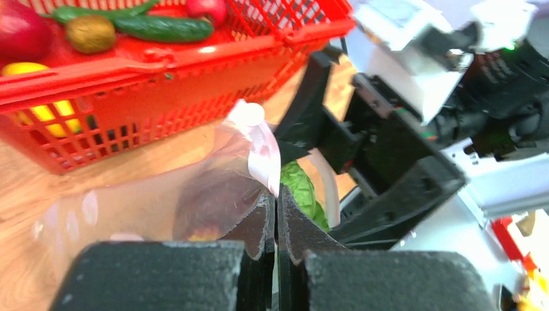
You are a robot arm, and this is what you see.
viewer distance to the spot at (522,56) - 16 cm
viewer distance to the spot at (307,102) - 22 cm
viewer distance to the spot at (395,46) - 14 cm
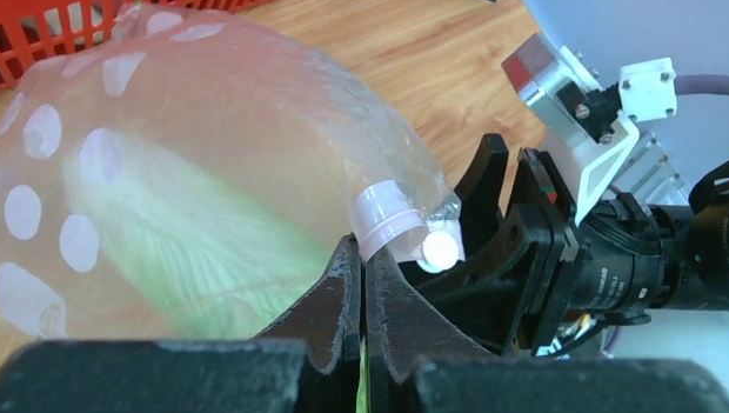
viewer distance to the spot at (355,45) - 54 cm
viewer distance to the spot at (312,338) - 8 cm
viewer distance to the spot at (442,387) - 3 cm
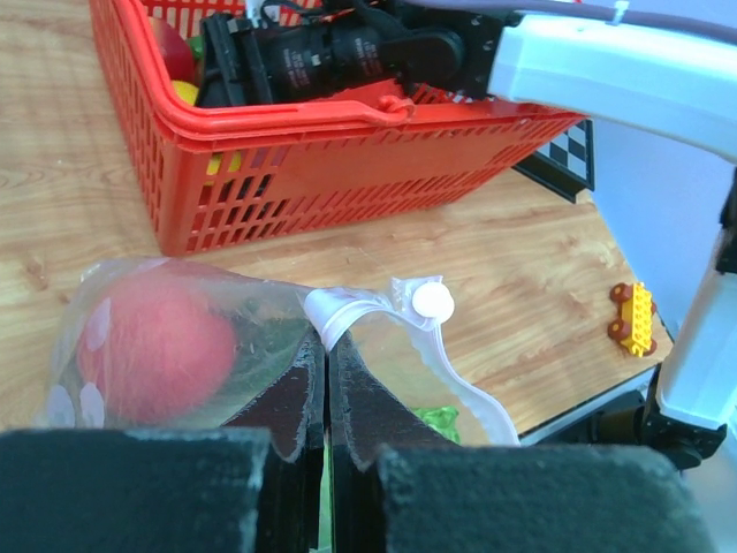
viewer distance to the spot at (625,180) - 83 cm
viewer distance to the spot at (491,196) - 71 cm
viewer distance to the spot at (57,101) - 47 cm
